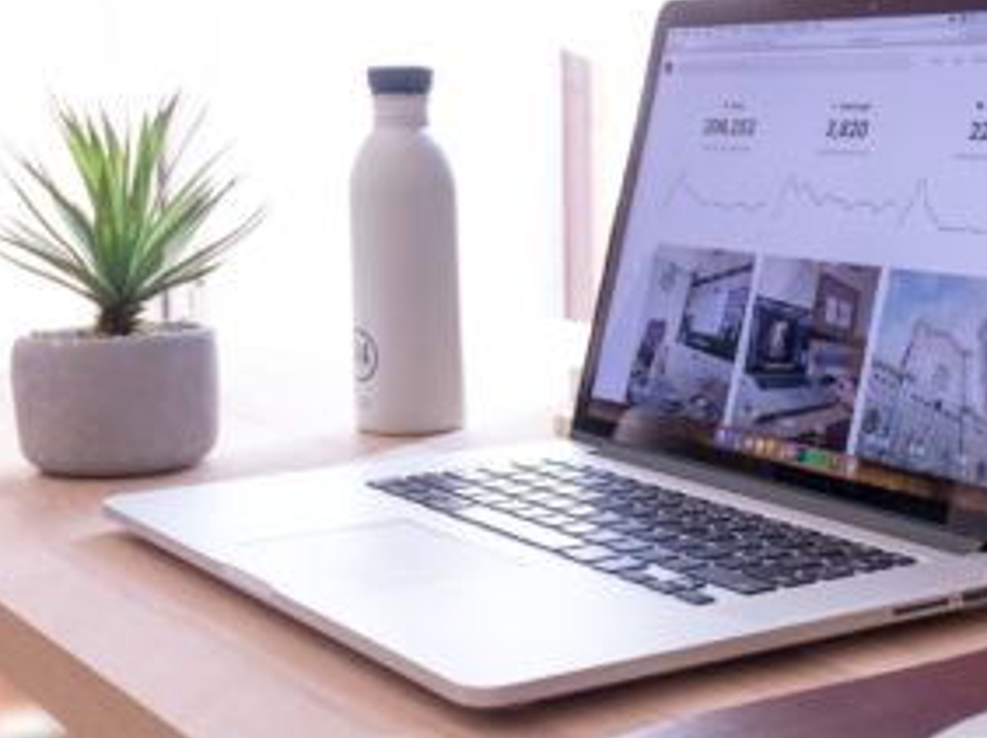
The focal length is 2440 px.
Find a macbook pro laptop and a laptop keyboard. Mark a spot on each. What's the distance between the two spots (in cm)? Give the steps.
Macbook pro laptop: at (768, 355), depth ≈ 103.1 cm
Laptop keyboard: at (638, 529), depth ≈ 94.1 cm
Difference across the image ≈ 8.0 cm
Depth difference = 103.1 − 94.1 = 9.0 cm
Total distance = √(difference across the image² + depth difference²) = √(8.0² + 9.0²) = 12.0 cm
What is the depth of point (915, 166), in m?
0.994
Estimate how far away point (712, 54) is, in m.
1.127
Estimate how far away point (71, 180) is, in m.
1.186
